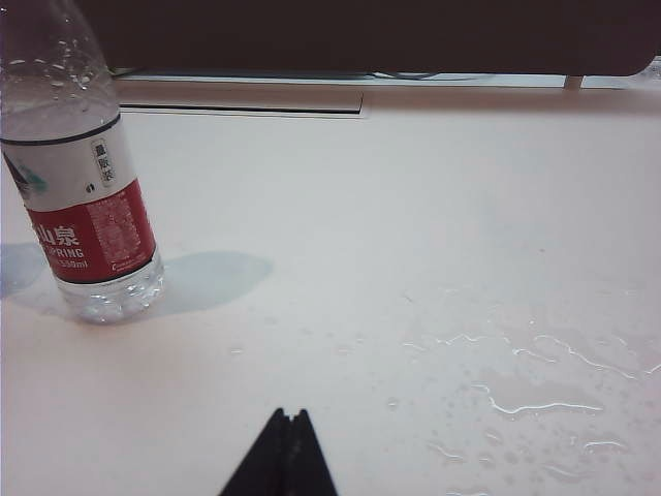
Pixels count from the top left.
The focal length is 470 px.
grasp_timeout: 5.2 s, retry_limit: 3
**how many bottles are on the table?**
just one

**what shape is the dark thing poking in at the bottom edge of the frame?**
tapered, narrowing toward the top

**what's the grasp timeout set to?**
5.2 s

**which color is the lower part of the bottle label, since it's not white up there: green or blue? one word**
Red

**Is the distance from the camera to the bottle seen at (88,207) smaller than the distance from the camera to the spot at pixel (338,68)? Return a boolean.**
true

